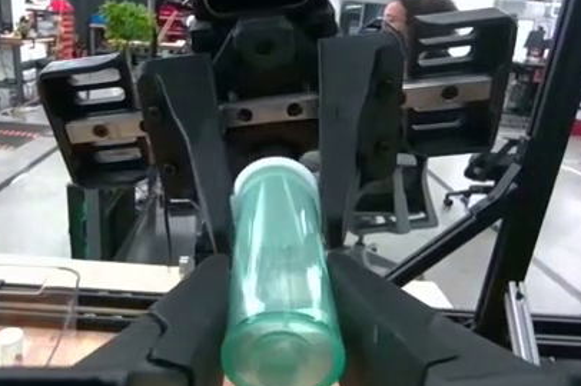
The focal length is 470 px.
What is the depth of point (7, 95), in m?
5.214
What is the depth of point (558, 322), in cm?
67.4
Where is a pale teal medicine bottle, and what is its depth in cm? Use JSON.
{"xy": [282, 352], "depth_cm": 8.2}
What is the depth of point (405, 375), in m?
0.064
